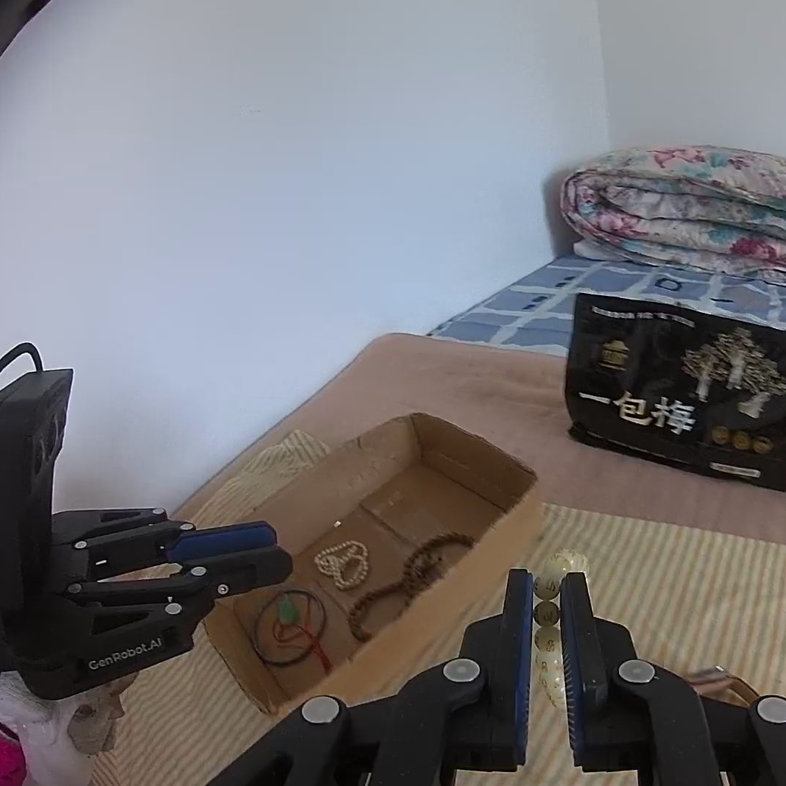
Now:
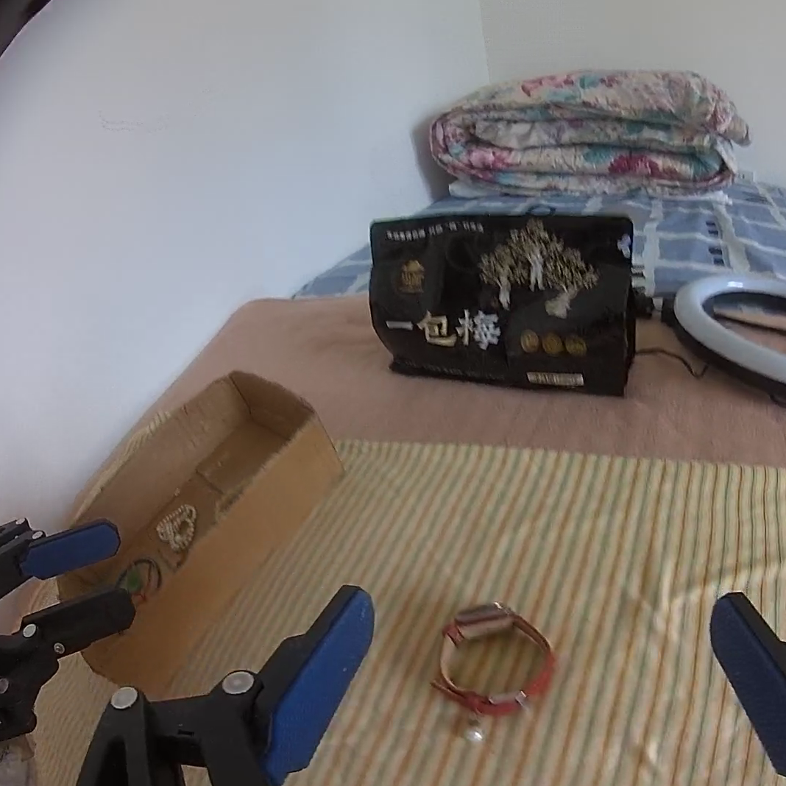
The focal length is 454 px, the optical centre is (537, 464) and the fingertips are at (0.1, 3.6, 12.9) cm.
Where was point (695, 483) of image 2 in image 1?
out of view
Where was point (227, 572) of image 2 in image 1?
[433, 622]
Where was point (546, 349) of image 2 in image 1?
[735, 445]
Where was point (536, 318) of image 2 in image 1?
[729, 415]
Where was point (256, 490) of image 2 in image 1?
[483, 546]
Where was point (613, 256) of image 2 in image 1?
out of view
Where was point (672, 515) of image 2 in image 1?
out of view
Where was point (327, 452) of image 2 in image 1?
[538, 515]
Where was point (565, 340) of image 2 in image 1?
[754, 439]
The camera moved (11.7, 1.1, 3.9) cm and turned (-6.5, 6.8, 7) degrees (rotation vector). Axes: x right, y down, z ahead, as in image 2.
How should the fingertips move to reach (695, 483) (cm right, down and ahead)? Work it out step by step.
Same point in image 1: out of view, so can't triangulate
Depth ≈ 29.6 cm
Right of the camera ≈ 10.8 cm
Down from the camera ≈ 1.3 cm
Offset = (right, down, depth) − fingertips = (10.8, 1.3, 29.6) − (0.1, 3.6, 12.9) = (10.7, -2.3, 16.7) cm
Between the fingers? no
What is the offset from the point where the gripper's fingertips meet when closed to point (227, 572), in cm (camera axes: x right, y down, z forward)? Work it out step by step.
Same point in image 1: (433, 622)
Lens distortion: too large to triangulate
Depth ≈ 24.9 cm
Right of the camera ≈ -21.1 cm
Down from the camera ≈ 7.4 cm
Offset = (right, down, depth) − fingertips = (-21.1, 7.4, 24.9) − (0.1, 3.6, 12.9) = (-21.2, 3.8, 12.0) cm
Between the fingers? no
